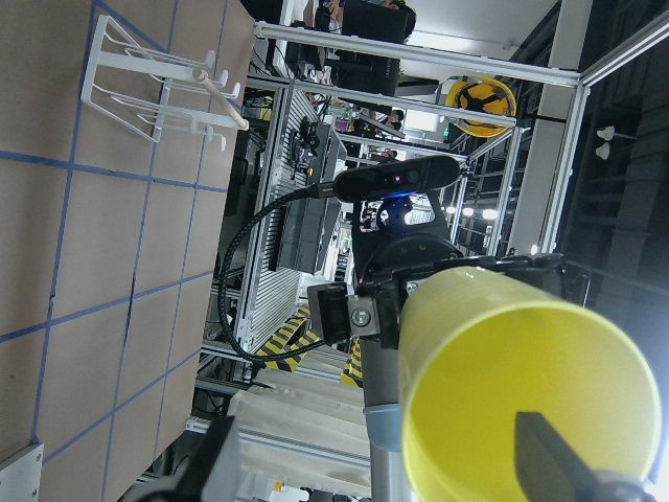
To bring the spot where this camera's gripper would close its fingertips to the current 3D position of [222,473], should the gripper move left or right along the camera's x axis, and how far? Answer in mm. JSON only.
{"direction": "left", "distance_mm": 42}

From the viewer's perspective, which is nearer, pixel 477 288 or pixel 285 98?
pixel 477 288

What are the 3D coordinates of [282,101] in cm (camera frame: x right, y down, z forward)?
(-22.0, -60.9, 195.5)

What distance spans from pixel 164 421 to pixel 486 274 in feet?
4.16

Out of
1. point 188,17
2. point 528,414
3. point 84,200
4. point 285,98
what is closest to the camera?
point 528,414

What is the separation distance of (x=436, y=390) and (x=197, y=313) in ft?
4.03

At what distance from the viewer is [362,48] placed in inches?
53.24

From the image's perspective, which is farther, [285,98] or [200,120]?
[285,98]

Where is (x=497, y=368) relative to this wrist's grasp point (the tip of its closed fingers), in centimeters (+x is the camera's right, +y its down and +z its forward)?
(5.7, -0.7, 4.9)

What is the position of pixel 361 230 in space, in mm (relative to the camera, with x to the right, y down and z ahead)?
(17, -16, 342)

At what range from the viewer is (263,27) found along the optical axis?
53.25 inches

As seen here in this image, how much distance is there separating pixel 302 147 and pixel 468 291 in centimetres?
211.9

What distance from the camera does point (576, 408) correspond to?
0.18m

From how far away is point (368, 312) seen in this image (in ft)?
0.81

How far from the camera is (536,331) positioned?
191mm

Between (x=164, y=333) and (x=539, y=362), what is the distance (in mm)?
1097

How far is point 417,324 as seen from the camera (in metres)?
0.17

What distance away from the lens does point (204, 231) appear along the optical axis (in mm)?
1289

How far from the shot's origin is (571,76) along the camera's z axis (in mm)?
1274

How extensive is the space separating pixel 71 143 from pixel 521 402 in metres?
0.71

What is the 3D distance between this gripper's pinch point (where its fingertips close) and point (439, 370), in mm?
68

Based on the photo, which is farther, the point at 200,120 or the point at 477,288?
the point at 200,120

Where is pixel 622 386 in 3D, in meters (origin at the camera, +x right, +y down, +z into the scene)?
(0.096, 0.045, 0.162)

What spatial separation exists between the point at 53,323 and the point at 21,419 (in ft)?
0.47

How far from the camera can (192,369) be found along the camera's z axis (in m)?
1.42

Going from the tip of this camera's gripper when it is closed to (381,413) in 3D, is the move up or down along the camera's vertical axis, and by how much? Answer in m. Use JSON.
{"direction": "down", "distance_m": 0.090}

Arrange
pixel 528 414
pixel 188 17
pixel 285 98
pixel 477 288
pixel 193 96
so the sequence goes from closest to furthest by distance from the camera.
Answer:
pixel 528 414, pixel 477 288, pixel 188 17, pixel 193 96, pixel 285 98
